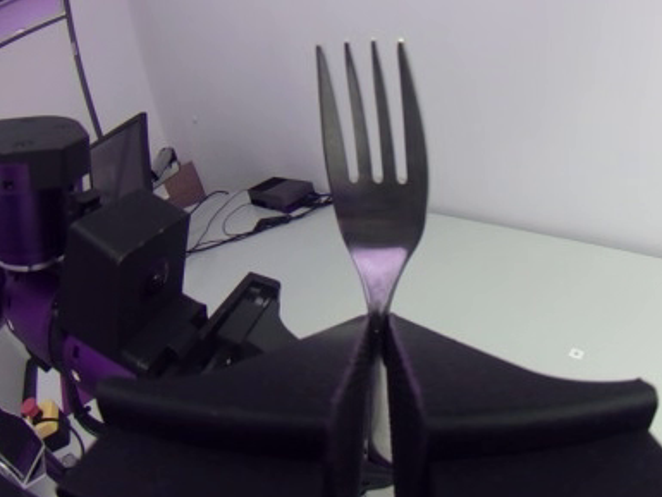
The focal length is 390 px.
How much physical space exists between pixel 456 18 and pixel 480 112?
0.187 meters

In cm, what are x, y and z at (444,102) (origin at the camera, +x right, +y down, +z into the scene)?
(22.1, -29.1, 71.5)

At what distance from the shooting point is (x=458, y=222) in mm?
814

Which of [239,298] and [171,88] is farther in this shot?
[171,88]

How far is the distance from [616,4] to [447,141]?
0.448 meters

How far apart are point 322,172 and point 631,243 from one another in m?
0.882

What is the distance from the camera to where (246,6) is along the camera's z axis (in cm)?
105.5

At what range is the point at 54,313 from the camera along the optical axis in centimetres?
13.9

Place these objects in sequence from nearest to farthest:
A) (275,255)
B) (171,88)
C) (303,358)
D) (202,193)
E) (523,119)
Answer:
1. (303,358)
2. (523,119)
3. (275,255)
4. (171,88)
5. (202,193)

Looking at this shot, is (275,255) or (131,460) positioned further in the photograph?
(275,255)

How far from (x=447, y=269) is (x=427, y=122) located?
1.050ft

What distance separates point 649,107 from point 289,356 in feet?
2.054

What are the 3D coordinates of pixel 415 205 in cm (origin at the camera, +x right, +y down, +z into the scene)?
(2.4, -1.2, 11.0)

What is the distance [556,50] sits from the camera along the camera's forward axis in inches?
19.08

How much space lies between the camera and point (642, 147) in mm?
449

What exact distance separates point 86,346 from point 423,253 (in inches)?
26.60

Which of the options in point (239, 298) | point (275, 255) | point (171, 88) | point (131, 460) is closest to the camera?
point (131, 460)

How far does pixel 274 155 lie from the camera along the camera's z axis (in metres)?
1.381

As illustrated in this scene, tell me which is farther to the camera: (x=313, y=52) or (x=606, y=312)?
(x=313, y=52)

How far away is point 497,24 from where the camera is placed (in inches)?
21.16

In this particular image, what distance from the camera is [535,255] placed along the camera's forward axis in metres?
0.624

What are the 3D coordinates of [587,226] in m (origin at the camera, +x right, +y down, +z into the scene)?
(0.461, -0.035, 0.598)

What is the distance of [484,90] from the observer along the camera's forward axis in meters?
0.632
